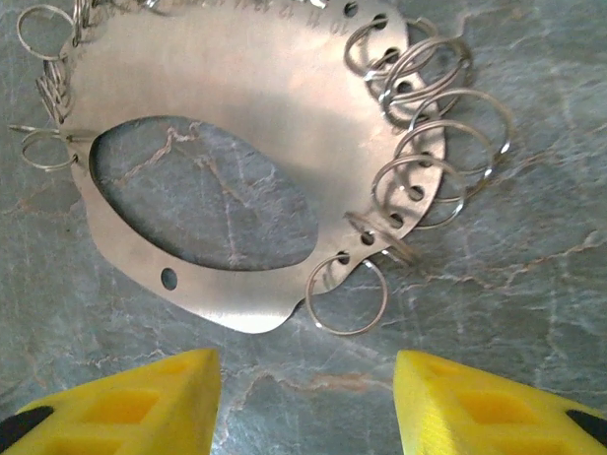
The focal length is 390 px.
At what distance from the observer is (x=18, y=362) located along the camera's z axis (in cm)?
23.4

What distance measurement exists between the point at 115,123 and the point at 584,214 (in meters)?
0.163

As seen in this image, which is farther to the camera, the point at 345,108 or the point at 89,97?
the point at 89,97

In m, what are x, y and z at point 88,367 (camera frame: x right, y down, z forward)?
(-0.109, 0.071, 0.194)

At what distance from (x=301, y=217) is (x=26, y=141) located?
17.2 cm

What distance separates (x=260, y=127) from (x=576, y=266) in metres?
0.094

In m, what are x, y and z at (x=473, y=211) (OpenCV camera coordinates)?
(0.043, -0.004, 0.096)

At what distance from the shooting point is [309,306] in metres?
0.122

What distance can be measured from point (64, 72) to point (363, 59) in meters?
0.148

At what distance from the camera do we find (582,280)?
86 millimetres

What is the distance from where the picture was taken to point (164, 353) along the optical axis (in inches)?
6.40

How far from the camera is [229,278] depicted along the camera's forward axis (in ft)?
0.445

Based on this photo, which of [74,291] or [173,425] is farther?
[74,291]

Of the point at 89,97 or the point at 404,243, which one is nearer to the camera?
the point at 404,243

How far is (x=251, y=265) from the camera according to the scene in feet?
0.438

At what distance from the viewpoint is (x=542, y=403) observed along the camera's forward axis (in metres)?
0.066

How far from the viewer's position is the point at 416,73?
0.098 meters
